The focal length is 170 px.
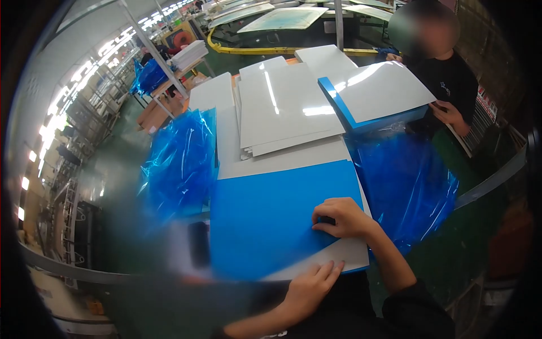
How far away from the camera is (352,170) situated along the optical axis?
39.6cm

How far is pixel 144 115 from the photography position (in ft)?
7.67

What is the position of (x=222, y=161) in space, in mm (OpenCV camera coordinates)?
(-150, -31, 482)

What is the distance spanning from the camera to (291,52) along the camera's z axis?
39.23 inches

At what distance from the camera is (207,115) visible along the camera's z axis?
550mm

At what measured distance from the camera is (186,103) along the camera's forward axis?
0.88m

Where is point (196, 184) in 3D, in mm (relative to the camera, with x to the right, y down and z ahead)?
(-201, 30, 417)

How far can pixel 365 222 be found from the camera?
0.30 meters

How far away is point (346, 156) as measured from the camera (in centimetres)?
41.2

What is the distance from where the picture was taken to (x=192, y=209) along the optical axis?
39.4cm

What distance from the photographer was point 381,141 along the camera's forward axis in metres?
0.43

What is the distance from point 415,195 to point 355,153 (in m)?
0.21

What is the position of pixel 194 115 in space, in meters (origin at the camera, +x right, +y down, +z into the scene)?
(-0.276, -0.196, 0.528)
